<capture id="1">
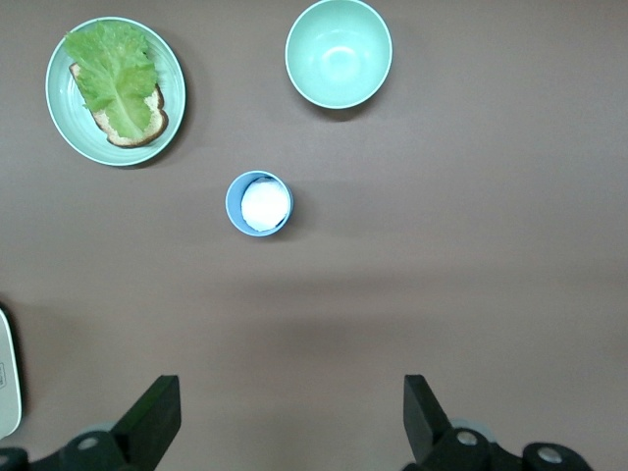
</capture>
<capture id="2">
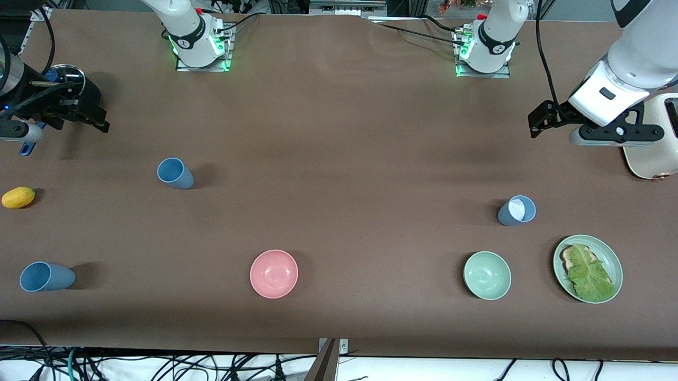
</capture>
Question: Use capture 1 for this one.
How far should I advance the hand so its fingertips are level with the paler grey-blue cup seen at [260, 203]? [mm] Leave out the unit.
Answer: 401

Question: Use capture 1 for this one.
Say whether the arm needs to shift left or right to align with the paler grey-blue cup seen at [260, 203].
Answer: left

